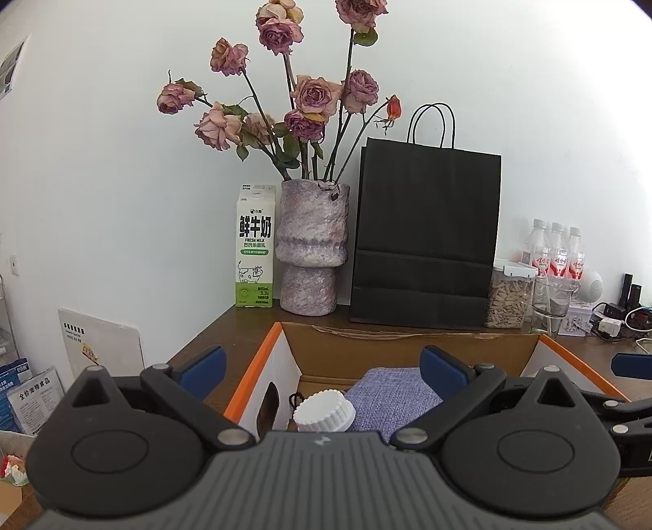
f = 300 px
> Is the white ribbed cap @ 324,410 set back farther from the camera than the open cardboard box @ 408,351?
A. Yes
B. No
B.
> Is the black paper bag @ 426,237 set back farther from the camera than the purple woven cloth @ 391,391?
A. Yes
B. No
A.
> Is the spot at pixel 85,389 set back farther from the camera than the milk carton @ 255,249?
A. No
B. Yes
A.
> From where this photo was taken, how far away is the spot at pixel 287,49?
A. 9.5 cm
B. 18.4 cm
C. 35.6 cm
C.
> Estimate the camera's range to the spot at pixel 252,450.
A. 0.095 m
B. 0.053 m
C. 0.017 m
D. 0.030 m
B.
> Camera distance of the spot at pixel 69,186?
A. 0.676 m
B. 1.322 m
A.
